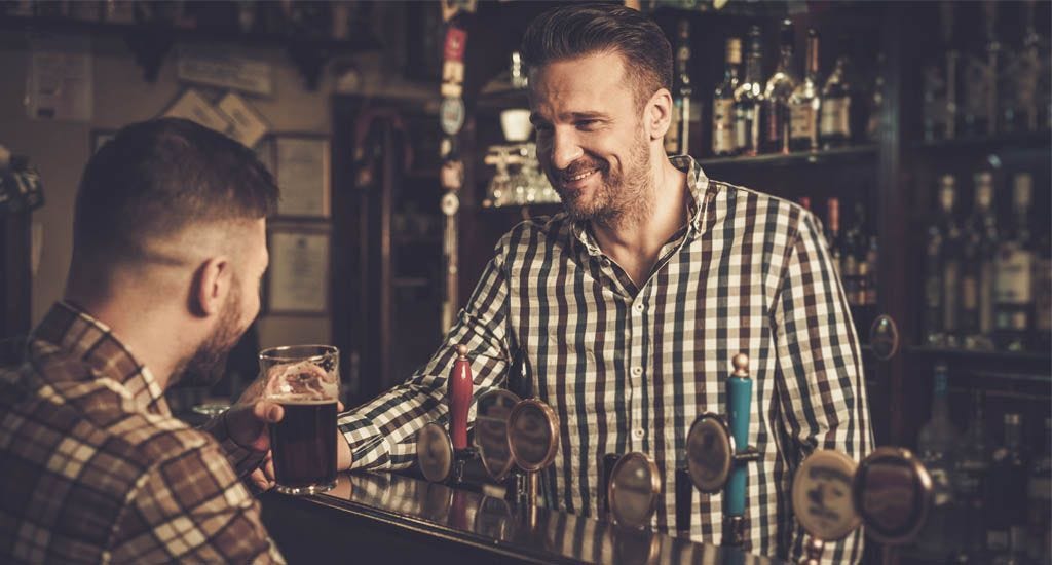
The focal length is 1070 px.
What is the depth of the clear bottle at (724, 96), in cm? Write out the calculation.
Edges: (730, 37), (722, 156)
Real span ≈ 35.6 cm
Apparent span = √((730 - 722)² + (156 - 37)²) = 119 px
Distance = focal length × real span / apparent span = 1070 × 35.6 / 119 = 320.1 cm
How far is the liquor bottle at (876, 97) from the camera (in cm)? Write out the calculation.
Edges: (883, 53), (873, 141)
Real span ≈ 24.5 cm
Apparent span = √((883 - 873)² + (141 - 53)²) = 89 px
Distance = focal length × real span / apparent span = 1070 × 24.5 / 89 = 294.6 cm
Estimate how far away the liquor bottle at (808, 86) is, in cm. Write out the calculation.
Edges: (807, 30), (807, 152)
Real span ≈ 35.0 cm
Apparent span = 152 - 30 = 122 px
Distance = focal length × real span / apparent span = 1070 × 35.0 / 122 = 307.0 cm
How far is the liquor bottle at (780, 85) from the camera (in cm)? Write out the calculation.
Edges: (786, 18), (772, 153)
Real span ≈ 39.8 cm
Apparent span = √((786 - 772)² + (153 - 18)²) = 136 px
Distance = focal length × real span / apparent span = 1070 × 39.8 / 136 = 313.1 cm
